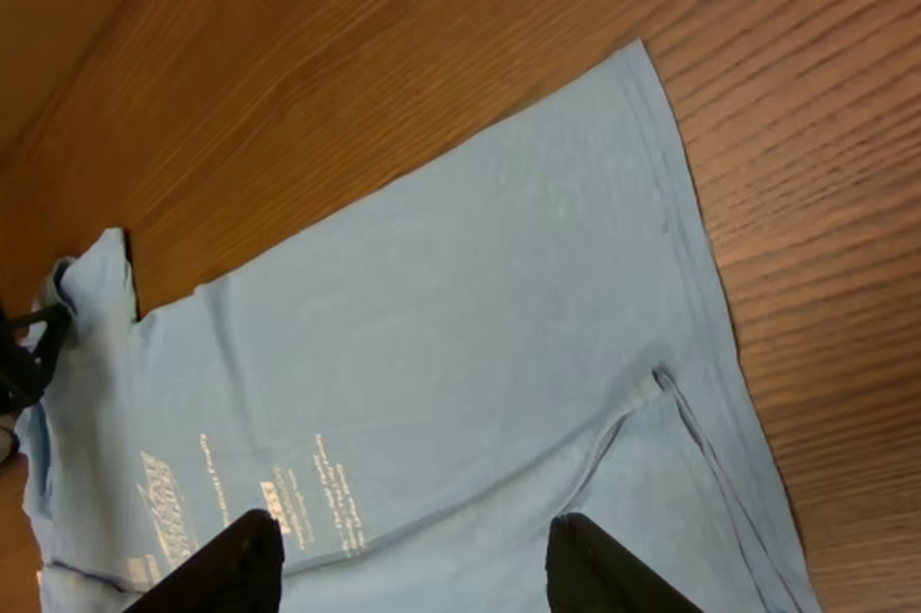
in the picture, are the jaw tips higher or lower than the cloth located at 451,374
The jaw tips are lower in the picture.
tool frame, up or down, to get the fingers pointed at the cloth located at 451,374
Move down.
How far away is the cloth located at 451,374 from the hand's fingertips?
It measures 254 millimetres.
